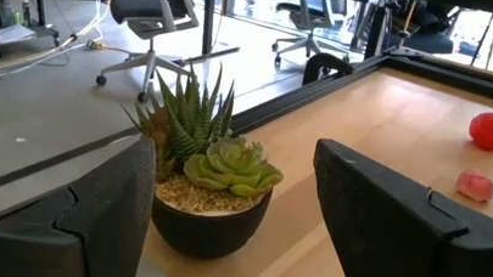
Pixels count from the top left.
how far till the fingertips are even with the potted succulent -> 0.163 meters
Find how much the potted succulent is above or below the end effector axis, per the wrist camera. -> Down by 0.109 meters
